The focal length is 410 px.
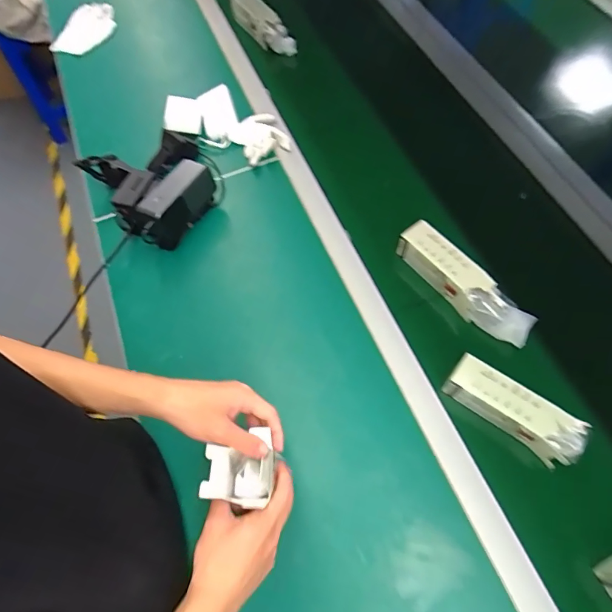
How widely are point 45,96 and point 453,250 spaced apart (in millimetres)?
1966

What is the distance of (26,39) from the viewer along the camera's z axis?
1.51m

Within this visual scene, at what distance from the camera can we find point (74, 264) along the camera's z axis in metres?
1.63

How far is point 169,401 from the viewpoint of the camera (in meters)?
0.38

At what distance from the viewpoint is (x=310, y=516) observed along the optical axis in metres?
0.51

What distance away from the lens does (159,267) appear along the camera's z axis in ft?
2.24

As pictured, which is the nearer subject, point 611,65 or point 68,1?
point 611,65

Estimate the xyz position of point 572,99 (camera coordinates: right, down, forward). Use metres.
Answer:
(0.824, -0.639, 1.250)

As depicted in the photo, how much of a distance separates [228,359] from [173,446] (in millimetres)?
141

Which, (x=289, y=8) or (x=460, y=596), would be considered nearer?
(x=460, y=596)

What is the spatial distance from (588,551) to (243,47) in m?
1.14

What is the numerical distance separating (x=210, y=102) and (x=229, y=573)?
2.559 ft

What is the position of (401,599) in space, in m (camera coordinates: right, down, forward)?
(0.109, 0.333, 0.454)

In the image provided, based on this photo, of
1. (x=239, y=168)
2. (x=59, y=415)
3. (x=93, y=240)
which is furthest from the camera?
(x=93, y=240)

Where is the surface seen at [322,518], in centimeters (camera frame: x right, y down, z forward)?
(2.2, 27.0, 50.9)

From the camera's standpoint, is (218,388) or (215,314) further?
(215,314)

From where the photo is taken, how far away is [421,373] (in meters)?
0.55

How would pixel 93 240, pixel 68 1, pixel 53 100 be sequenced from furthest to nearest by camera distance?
pixel 93 240 → pixel 53 100 → pixel 68 1

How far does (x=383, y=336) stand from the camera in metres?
0.59

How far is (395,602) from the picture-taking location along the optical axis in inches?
17.87

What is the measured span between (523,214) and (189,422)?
631mm

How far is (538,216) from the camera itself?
67.5cm

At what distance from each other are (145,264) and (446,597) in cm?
62.5
